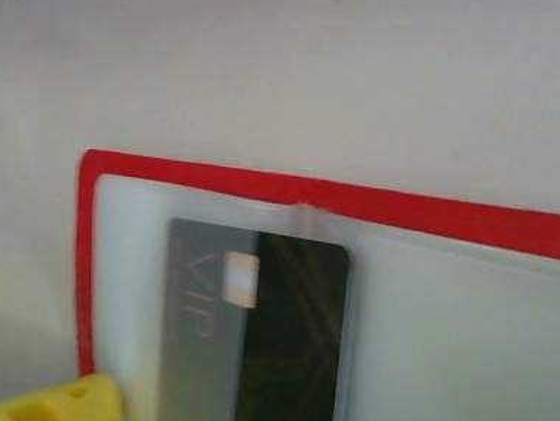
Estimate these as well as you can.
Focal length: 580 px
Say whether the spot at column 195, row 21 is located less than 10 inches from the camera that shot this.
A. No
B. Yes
B
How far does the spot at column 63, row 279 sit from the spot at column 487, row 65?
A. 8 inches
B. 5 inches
B
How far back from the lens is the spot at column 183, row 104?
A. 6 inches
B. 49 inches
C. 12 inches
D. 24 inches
A
